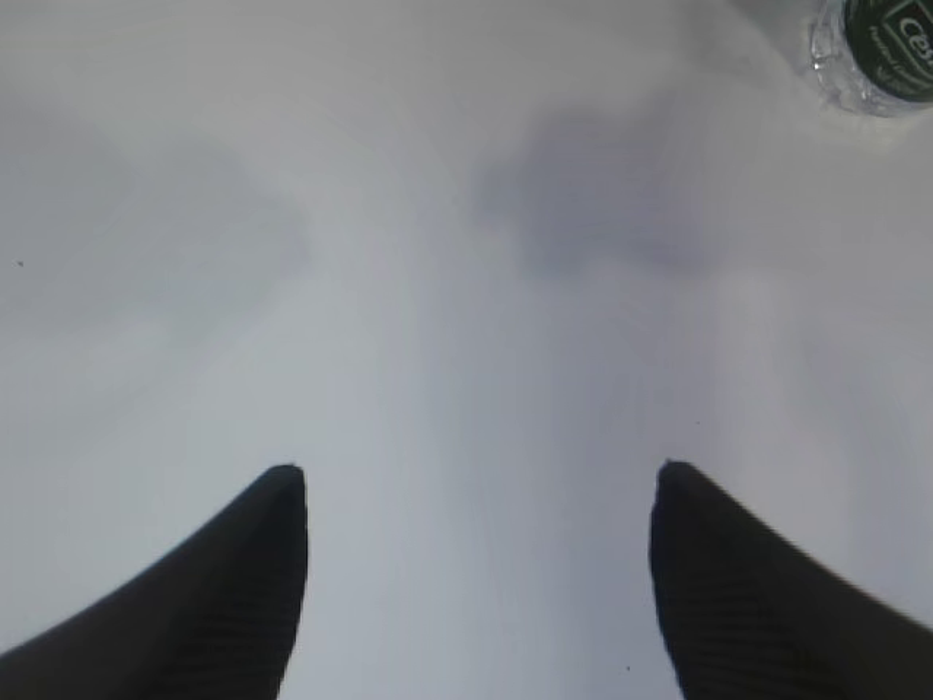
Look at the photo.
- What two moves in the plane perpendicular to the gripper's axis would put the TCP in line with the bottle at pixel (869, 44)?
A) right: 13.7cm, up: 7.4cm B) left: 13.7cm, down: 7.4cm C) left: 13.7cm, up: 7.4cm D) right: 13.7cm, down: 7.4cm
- A
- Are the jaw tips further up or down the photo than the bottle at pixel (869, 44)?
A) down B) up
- A
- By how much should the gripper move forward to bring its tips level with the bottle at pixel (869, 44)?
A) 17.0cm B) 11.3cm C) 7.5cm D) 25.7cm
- A
